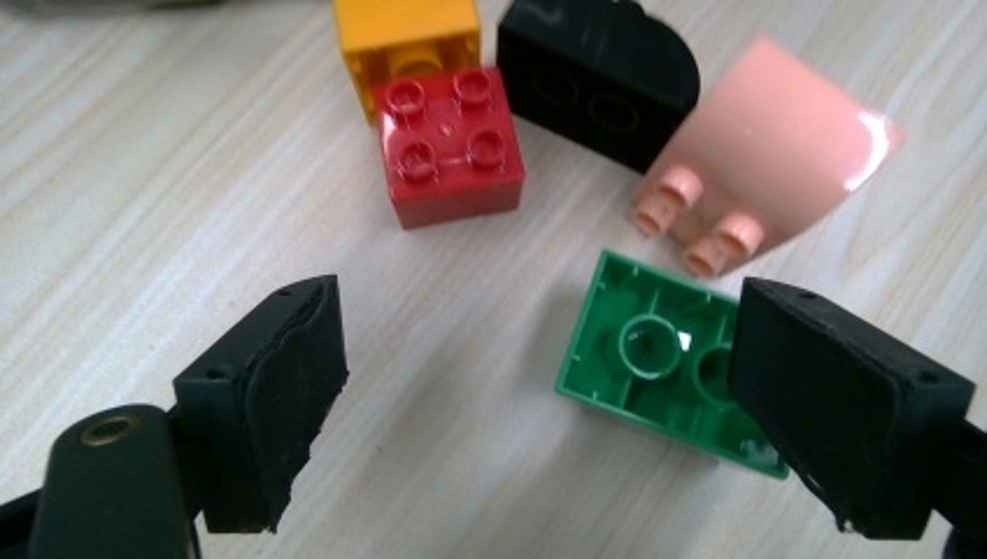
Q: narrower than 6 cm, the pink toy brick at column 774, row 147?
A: yes
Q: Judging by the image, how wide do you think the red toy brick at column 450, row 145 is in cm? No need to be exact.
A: 3 cm
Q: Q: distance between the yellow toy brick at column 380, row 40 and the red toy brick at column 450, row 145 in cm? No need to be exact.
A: 3 cm
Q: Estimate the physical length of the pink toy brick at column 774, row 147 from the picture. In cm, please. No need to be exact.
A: 5 cm
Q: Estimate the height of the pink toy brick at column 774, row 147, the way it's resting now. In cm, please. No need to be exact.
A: 5 cm
